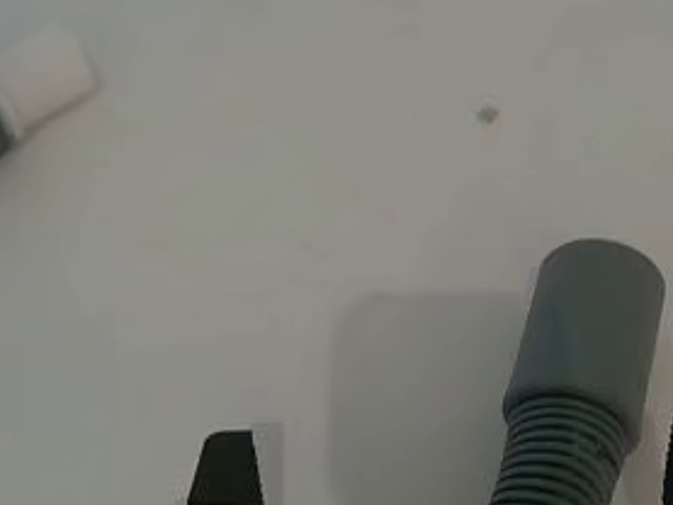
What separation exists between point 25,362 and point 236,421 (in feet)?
0.170

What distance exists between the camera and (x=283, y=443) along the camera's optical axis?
0.195 metres

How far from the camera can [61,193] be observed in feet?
0.807

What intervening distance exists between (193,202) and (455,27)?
0.085 metres

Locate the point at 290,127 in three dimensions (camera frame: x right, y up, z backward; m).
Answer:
(-0.011, 0.031, -0.247)

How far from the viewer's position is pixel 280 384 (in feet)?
0.666

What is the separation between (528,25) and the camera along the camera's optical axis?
257mm

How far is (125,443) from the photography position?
201 millimetres

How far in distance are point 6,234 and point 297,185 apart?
2.81 inches

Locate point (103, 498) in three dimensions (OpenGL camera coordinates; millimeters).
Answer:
(-47, -50, -194)

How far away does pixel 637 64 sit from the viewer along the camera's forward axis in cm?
24.2

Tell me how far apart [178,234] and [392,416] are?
0.236 feet

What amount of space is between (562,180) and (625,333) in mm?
59

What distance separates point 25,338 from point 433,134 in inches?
4.21

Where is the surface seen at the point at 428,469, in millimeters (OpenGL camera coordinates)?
(18, -43, -186)

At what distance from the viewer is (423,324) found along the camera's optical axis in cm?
20.6

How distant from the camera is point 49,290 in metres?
0.228

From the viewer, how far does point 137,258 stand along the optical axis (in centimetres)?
22.9
